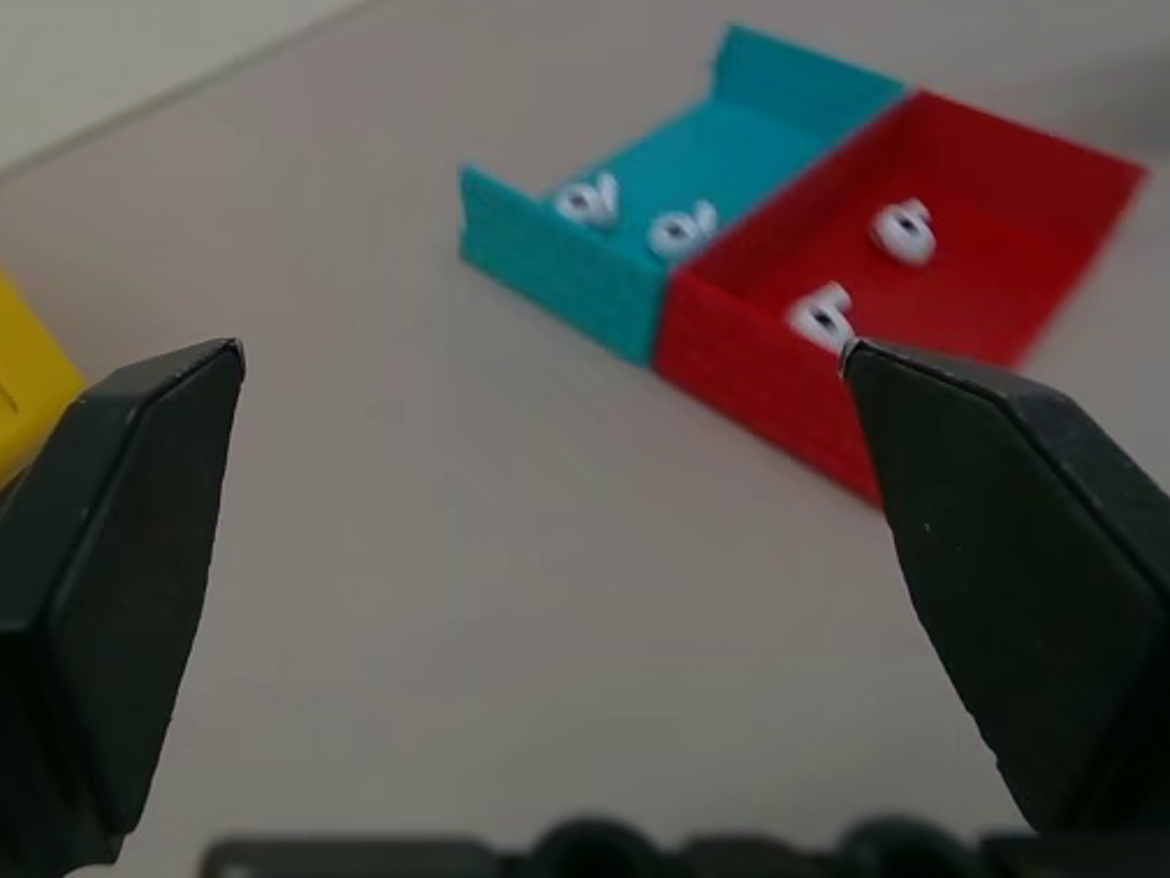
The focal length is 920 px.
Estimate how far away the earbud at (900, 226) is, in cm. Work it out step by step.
True span: about 1.8 cm
Endpoints: (896, 205), (909, 262)
Span in the image = sqrt((909 - 896)^2 + (262 - 205)^2) = 58 px
Distance from the camera = focal length * true span / span in the image = 920 * 1.8 / 58 = 28.6 cm
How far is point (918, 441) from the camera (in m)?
0.087
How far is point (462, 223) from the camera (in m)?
0.275
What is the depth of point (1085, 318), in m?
0.260
